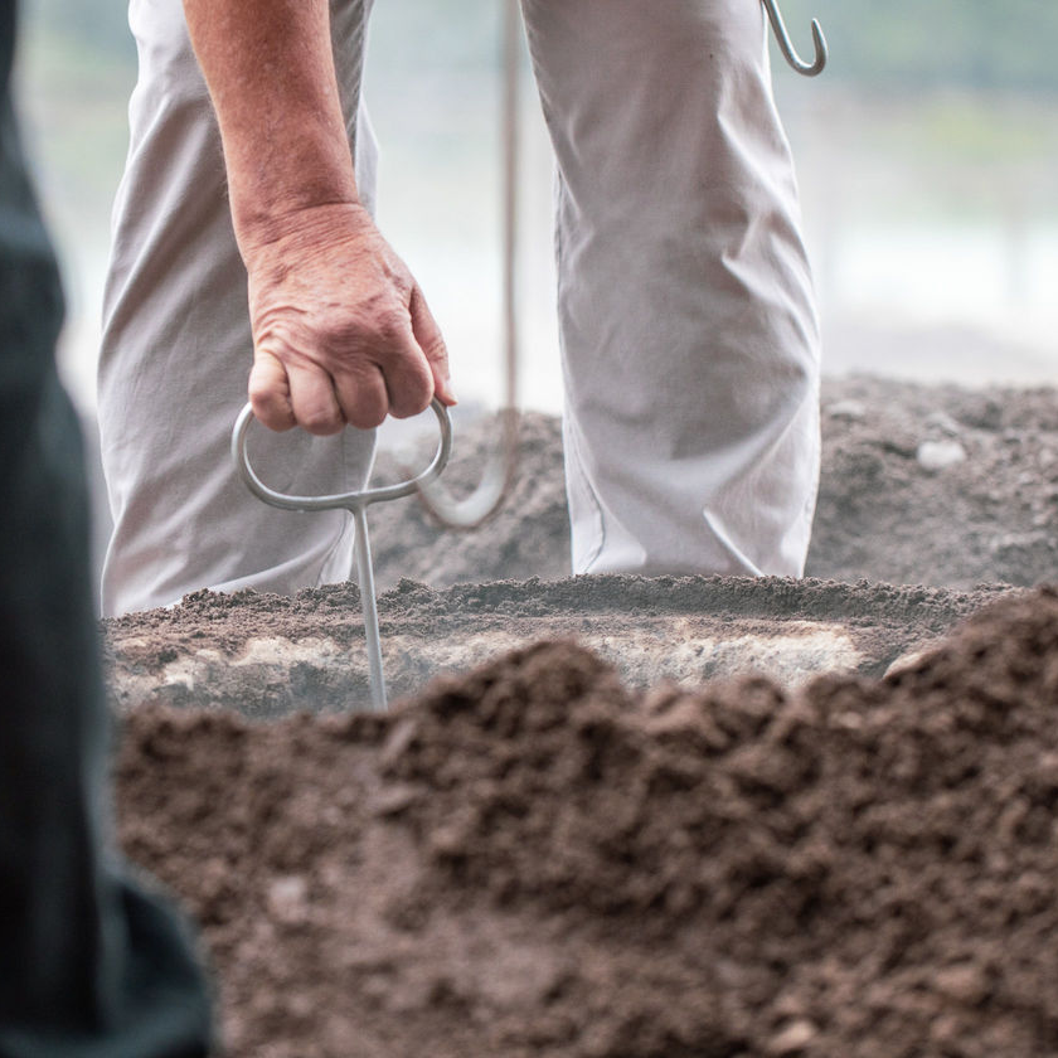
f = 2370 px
Input: Which object lies further away from the lens, the point at (x=867, y=874) or the curved metal loop @ (x=335, y=498)?
Output: the curved metal loop @ (x=335, y=498)
Input: Which is nearer to us in this shot, the point at (x=703, y=469) or the point at (x=552, y=816)?
Output: the point at (x=552, y=816)
Input: Camera-to-point at (x=328, y=210) range?
Output: 1218 millimetres
Input: In the actual world, the curved metal loop @ (x=335, y=498) is how far from the point at (x=552, y=816)?
Output: 377 millimetres
Input: Checking: how far is the point at (x=328, y=210) from the point at (x=867, y=874)?
Output: 517 millimetres
